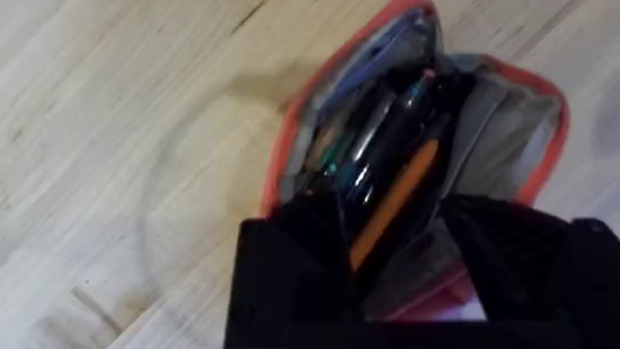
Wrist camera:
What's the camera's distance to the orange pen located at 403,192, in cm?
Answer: 22.3 centimeters
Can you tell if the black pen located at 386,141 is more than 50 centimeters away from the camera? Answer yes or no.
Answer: no
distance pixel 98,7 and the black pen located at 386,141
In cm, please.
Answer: 20.9 centimeters
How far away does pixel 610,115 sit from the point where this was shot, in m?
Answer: 0.257 meters
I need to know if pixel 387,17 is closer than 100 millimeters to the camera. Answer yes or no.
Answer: no
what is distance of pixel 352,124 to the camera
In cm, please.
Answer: 22.7 centimeters
